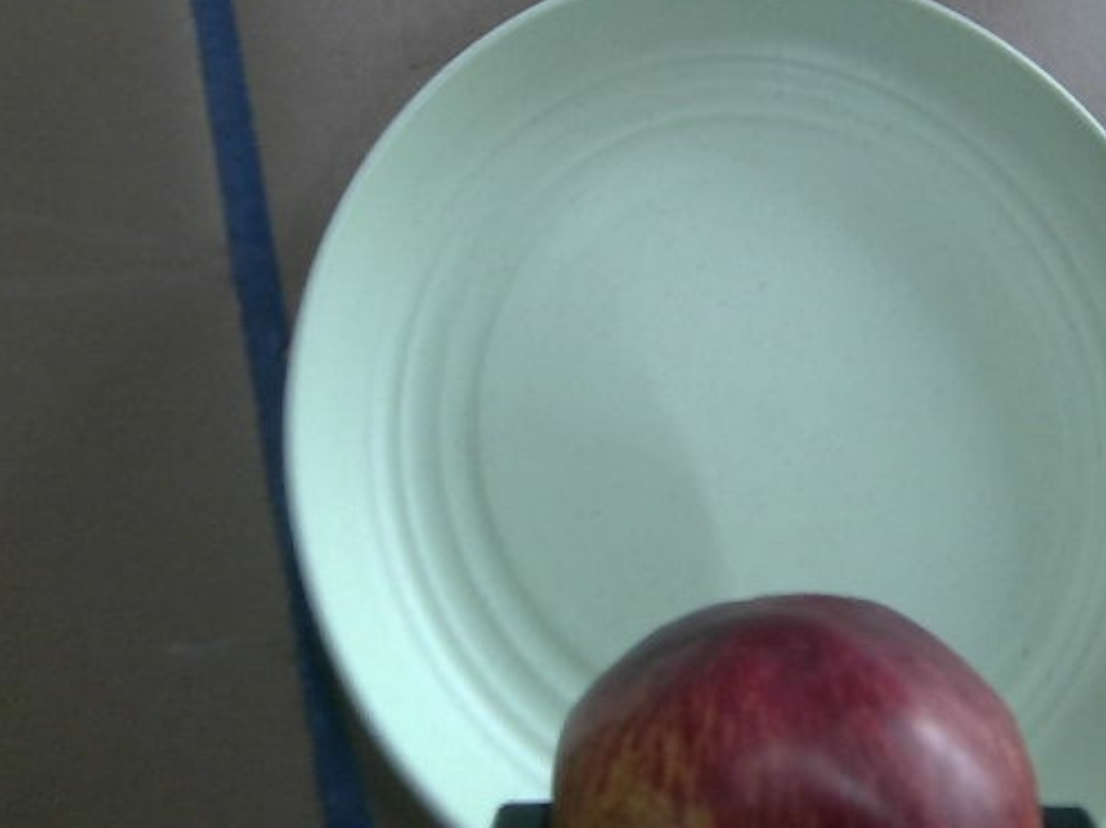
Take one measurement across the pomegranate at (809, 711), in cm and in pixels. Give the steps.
Physical size: about 5.7 cm
Edges: (572, 711), (1010, 711)
Size in the image = 1010 - 572 = 438 px
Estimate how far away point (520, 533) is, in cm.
23.4
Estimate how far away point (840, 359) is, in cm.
26.8
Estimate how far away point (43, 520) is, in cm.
22.3
